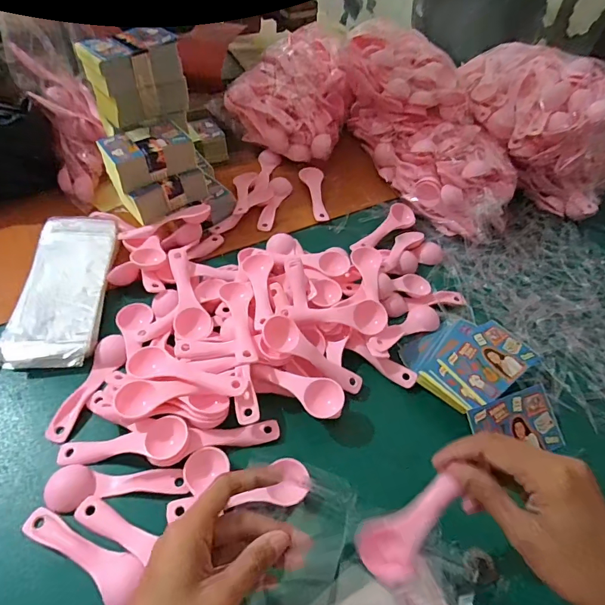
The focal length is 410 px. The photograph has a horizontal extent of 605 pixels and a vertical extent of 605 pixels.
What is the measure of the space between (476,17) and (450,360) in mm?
1319

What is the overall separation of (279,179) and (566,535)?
529mm

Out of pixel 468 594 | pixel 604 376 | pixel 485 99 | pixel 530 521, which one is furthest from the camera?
pixel 485 99

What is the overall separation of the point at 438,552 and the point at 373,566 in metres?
0.05

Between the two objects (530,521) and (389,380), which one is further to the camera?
(389,380)

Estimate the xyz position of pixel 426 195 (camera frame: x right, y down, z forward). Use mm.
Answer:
(171, -148, 572)

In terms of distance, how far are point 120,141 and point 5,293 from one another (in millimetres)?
219

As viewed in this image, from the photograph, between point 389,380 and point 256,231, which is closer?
point 389,380

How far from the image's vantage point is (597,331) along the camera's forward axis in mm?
476

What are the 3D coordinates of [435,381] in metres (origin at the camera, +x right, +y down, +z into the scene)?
(0.127, 0.075, 0.395)

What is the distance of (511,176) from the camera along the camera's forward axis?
0.56 m

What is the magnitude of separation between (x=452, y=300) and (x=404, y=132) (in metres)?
0.28

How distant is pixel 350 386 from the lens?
0.41 metres

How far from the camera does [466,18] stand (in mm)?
1289

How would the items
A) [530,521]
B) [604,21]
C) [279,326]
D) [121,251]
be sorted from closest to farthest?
[530,521]
[279,326]
[121,251]
[604,21]

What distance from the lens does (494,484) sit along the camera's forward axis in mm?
256

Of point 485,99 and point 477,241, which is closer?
point 477,241

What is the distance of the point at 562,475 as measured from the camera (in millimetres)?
231

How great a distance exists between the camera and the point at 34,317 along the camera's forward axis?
1.380 feet

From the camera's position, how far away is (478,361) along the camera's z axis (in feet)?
1.34

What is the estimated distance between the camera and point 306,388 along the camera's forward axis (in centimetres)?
37.5

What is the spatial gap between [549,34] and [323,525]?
52.81 inches

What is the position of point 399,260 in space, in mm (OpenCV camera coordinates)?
(123, -53, 524)
